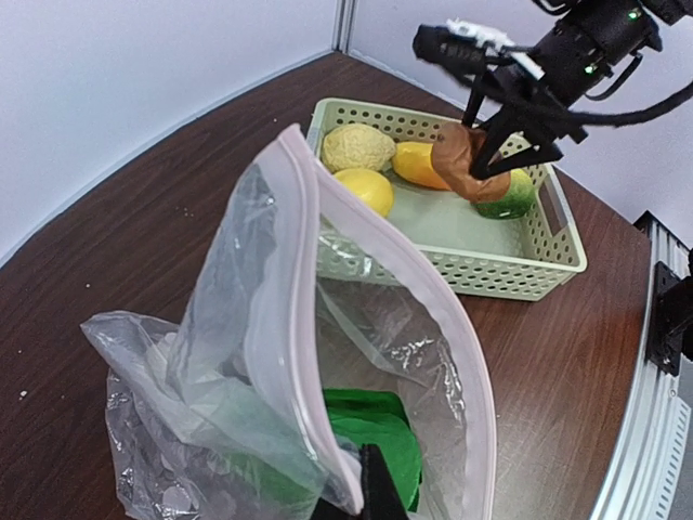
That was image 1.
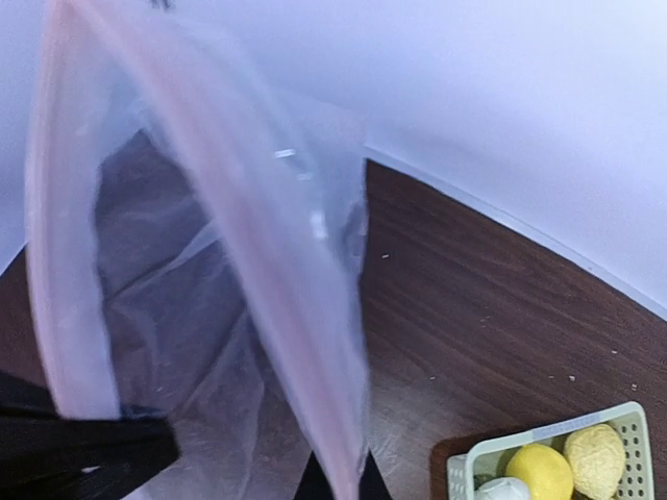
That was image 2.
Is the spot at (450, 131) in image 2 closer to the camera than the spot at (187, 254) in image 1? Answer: No
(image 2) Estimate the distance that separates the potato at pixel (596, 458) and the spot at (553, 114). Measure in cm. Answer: Roughly 37 centimeters
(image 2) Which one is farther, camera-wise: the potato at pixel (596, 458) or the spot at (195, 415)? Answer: The spot at (195, 415)
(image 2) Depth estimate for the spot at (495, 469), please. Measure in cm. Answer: Roughly 29 centimeters
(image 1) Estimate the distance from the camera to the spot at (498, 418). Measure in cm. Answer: Roughly 31 centimeters
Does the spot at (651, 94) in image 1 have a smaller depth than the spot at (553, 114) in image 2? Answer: No
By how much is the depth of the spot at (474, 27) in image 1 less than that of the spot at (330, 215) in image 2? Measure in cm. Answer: 25 centimeters
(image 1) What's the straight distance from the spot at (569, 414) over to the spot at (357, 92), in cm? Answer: Roughly 56 centimeters
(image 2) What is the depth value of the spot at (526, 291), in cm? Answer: Roughly 40 centimeters
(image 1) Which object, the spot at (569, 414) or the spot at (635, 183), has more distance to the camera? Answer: The spot at (635, 183)
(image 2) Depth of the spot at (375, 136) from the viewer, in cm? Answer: Roughly 51 centimeters
